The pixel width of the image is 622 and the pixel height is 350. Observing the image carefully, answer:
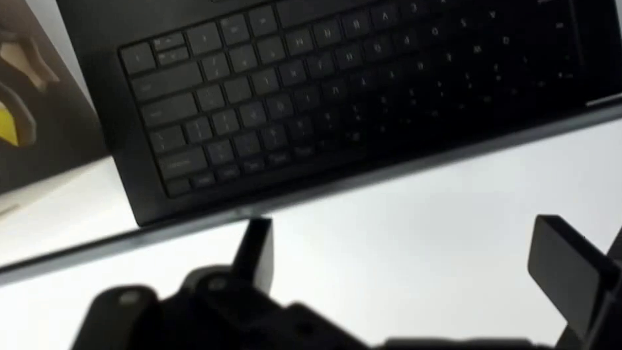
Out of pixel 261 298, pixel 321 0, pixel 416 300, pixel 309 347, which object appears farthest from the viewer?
pixel 416 300

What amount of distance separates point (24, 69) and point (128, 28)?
0.067 metres

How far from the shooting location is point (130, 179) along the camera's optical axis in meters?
0.326

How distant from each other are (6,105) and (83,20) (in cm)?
9.1

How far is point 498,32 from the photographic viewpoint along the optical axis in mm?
310

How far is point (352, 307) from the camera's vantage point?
360mm

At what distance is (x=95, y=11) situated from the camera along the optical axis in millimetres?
308

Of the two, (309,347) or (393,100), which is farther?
(393,100)

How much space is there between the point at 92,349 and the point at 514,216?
31.4 cm

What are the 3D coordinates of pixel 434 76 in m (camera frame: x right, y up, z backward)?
(0.079, 0.064, -0.315)

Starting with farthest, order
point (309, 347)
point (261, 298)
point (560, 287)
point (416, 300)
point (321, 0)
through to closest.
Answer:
point (416, 300) → point (321, 0) → point (560, 287) → point (261, 298) → point (309, 347)

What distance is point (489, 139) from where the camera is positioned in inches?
12.85

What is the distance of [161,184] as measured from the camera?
327mm

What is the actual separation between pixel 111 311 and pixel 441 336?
31.0 cm

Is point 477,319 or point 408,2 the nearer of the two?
point 408,2

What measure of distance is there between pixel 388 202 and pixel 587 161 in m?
0.139

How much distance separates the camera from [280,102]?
1.038ft

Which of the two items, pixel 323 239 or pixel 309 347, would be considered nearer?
pixel 309 347

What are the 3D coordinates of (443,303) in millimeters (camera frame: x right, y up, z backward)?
(97, -95, -358)

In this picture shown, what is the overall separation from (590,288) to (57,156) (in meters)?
0.254

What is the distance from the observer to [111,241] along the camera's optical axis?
35.0cm

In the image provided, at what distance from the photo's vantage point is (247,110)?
318mm

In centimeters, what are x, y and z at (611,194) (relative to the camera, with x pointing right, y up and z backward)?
(20.9, -1.3, -34.1)
